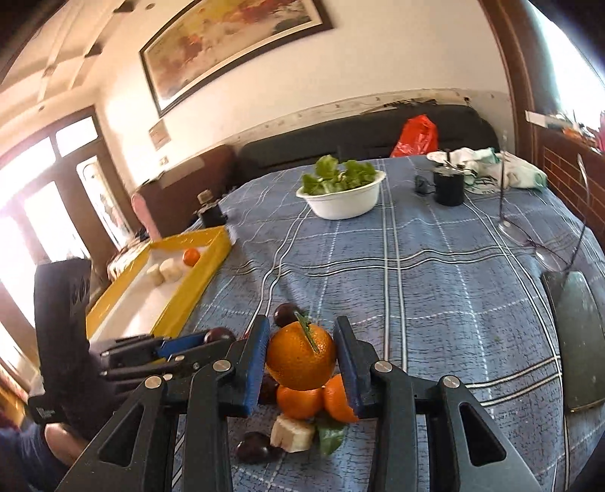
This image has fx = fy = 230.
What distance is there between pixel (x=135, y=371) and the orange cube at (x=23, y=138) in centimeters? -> no orange cube in view
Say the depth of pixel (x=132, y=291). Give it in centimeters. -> roughly 39.0 cm
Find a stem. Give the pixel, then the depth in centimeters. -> (x=307, y=331), 10.6 cm
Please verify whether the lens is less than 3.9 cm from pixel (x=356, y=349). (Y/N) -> N
